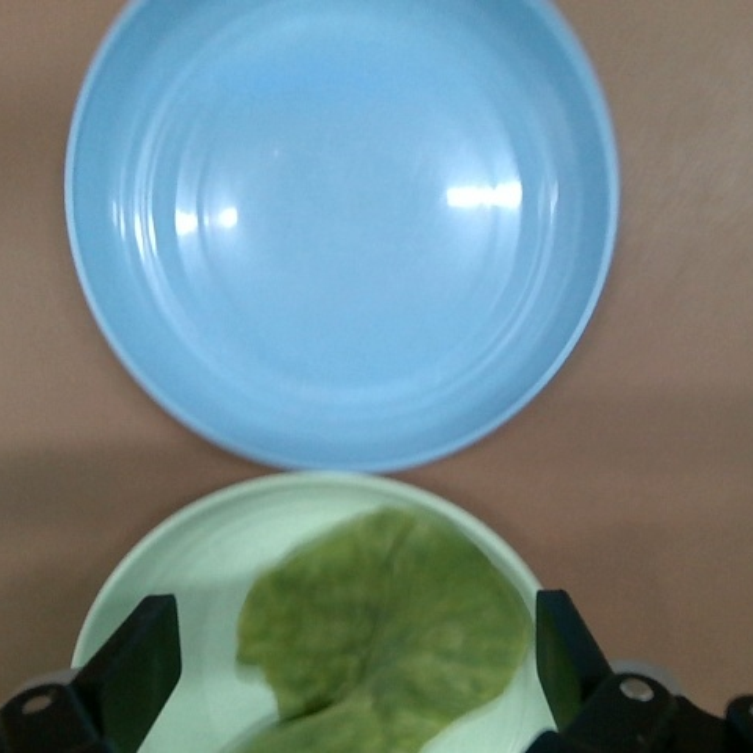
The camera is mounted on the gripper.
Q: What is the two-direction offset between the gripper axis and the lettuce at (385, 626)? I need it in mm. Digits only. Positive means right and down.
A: +5, +48
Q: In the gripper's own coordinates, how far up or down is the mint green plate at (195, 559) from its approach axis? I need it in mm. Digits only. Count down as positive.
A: +20
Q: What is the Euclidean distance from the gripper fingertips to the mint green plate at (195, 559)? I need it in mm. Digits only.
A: 104
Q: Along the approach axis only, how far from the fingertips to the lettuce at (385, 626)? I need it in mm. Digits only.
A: 72
